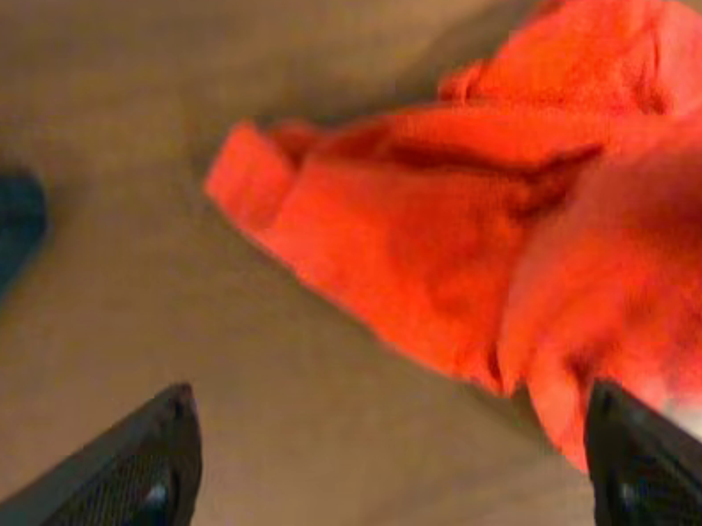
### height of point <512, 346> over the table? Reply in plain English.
Point <512, 346> is 4 centimetres above the table.

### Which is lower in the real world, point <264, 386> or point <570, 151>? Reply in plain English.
Of point <264, 386> and point <570, 151>, point <264, 386> is lower.

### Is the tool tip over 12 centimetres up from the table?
yes

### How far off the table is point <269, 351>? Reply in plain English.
Point <269, 351> is 0 centimetres above the table.

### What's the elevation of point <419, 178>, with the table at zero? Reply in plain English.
Measured up from the table, point <419, 178> is at 4 centimetres.

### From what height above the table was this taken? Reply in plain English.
The lens's height over the table is 34 centimetres.

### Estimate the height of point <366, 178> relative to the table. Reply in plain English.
Relative to the table, the height of point <366, 178> is 4 centimetres.

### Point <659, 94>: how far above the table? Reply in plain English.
Measured up from the table, point <659, 94> is at 5 centimetres.

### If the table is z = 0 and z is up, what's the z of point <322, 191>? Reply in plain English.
Relative to the table, the height of point <322, 191> is 4 centimetres.

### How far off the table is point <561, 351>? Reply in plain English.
Point <561, 351> is 6 centimetres above the table.

